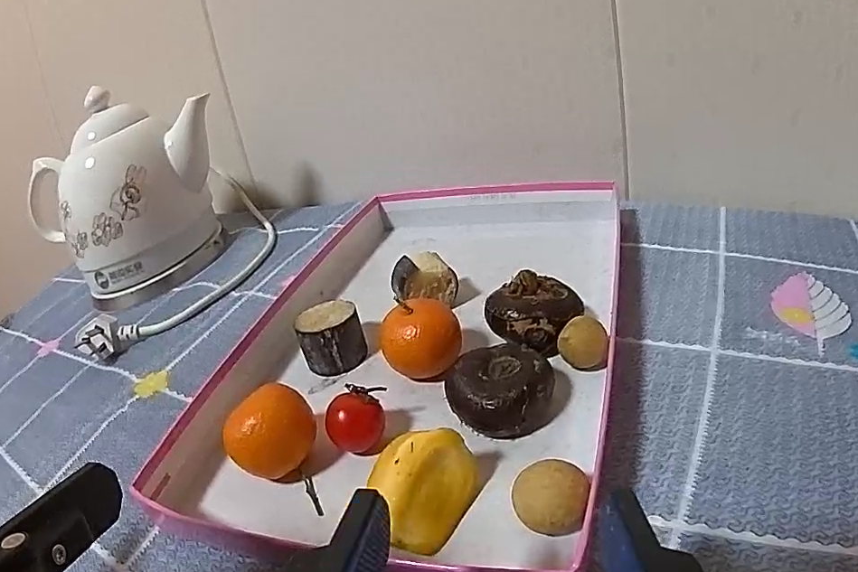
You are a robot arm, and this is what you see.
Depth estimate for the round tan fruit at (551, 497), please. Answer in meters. 0.182m.
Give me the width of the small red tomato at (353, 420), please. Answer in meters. 0.027m.
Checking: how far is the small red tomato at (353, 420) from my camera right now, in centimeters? 22.8cm.
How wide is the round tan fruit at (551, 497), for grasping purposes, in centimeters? 2.6cm.
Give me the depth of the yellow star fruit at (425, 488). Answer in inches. 7.7in.
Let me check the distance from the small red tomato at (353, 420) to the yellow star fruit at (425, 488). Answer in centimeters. 5.2cm.
